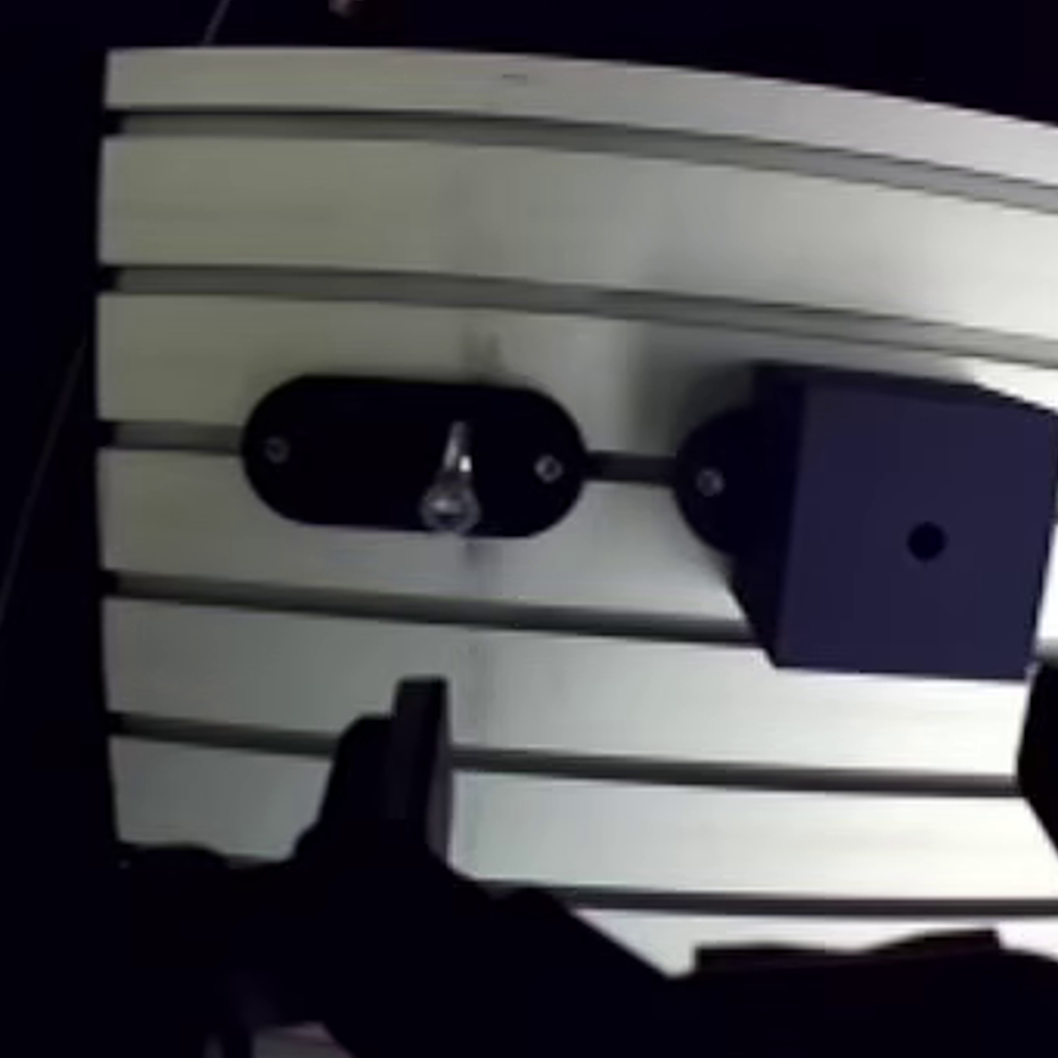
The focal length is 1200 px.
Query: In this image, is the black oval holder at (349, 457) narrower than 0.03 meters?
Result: no
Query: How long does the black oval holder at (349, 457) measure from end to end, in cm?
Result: 10.7 centimeters
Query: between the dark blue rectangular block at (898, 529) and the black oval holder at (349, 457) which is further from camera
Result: the black oval holder
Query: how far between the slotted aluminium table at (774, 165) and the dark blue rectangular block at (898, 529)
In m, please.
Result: 0.127 meters
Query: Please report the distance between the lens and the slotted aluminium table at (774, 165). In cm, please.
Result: 34.9 centimeters
